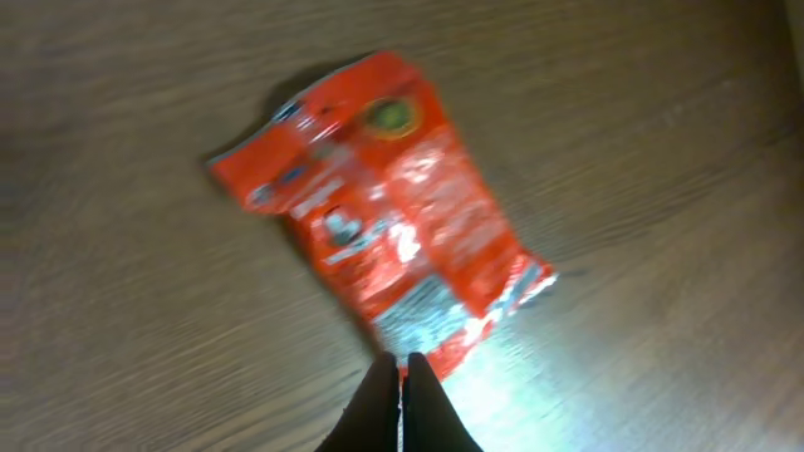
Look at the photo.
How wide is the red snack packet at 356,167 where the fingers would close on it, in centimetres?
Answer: roughly 9.6 centimetres
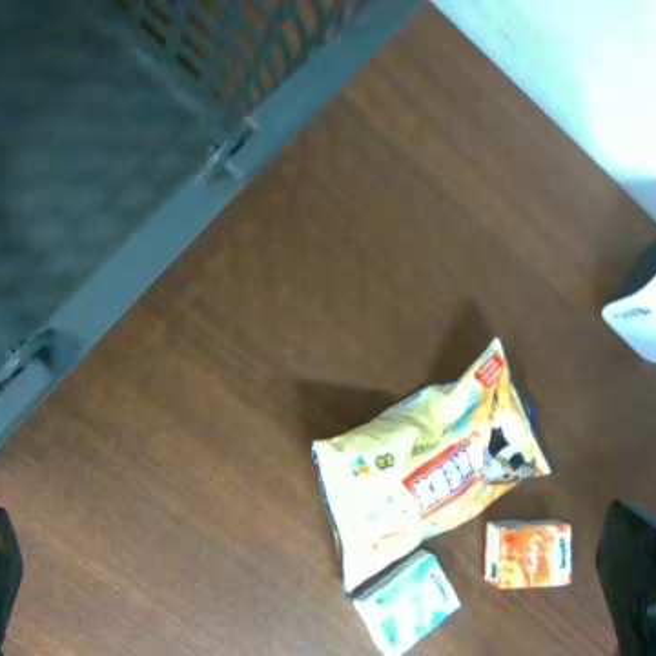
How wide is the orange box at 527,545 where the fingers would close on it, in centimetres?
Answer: roughly 5.7 centimetres
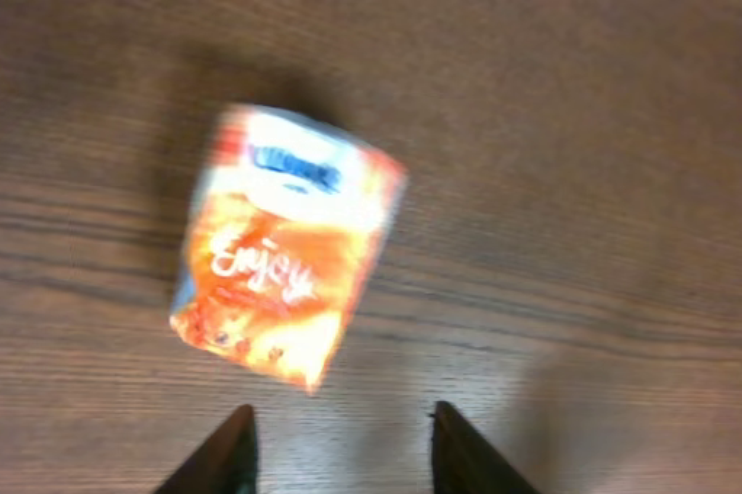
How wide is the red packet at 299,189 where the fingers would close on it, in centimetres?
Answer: roughly 5.8 centimetres
